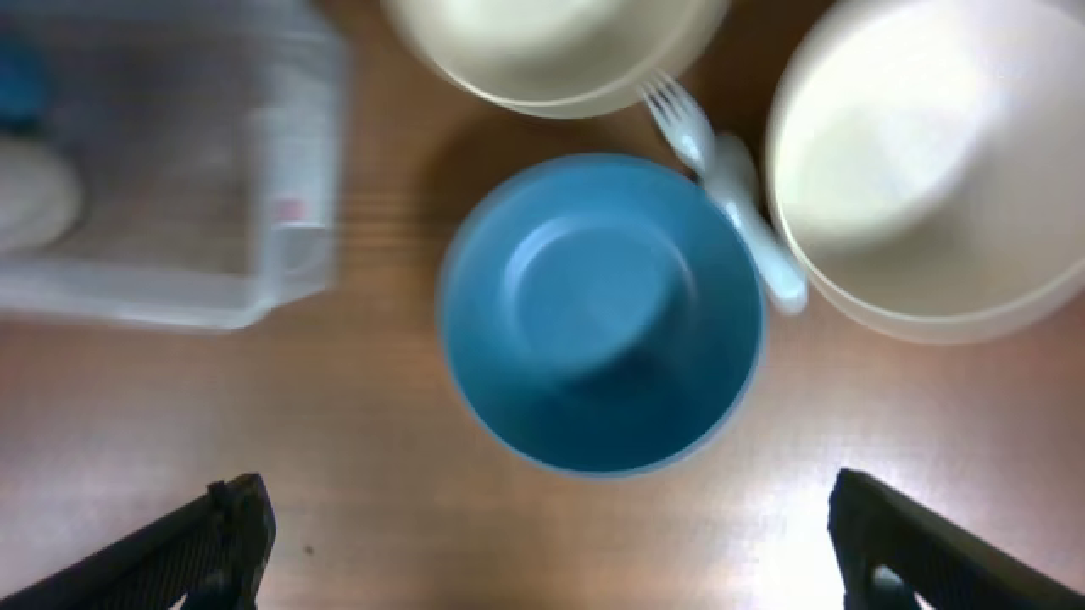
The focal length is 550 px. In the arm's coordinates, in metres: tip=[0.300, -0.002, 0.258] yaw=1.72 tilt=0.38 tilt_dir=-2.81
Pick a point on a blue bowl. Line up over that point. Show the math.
Blue bowl: pixel (600, 305)
Where the gripper would land: (570, 334)
Error right in the image ≈ 0.020 m
Error up in the image ≈ 0.018 m
Image right, in the arm's axes = (cos(yaw), sin(yaw)) = (cos(1.72), sin(1.72)) = (-0.149, 0.989)
Image up, in the arm's axes = (-sin(yaw), cos(yaw)) = (-0.989, -0.149)
Move = error right × image right + error up × image up = 0.020 × (-0.149, 0.989) + 0.018 × (-0.989, -0.149) = (-0.021, 0.017) m
Goal = tip + move = (0.300, -0.002) + (-0.021, 0.017) = (0.279, 0.015) m
Distance to move = √((-0.021)² + 0.017²) = 0.027 m
Lined up before moving (within 0.02 m)? 0.027 ≥ 0.02, so no
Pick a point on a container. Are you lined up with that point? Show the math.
Container: pixel (197, 110)
Where the gripper would land: (570, 334)
Error right in the image ≈ -0.254 m
Error up in the image ≈ 0.150 m
Image right, in the arm's axes = (cos(yaw), sin(yaw)) = (cos(1.72), sin(1.72)) = (-0.149, 0.989)
Image up, in the arm's axes = (-sin(yaw), cos(yaw)) = (-0.989, -0.149)
Move = error right × image right + error up × image up = -0.254 × (-0.149, 0.989) + 0.150 × (-0.989, -0.149) = (-0.111, -0.274) m
Goal = tip + move = (0.300, -0.002) + (-0.111, -0.274) = (0.189, -0.276) m
Distance to move = √((-0.111)² + (-0.274)²) = 0.296 m
Lined up (within 0.02 m)? 0.296 ≥ 0.02, so no
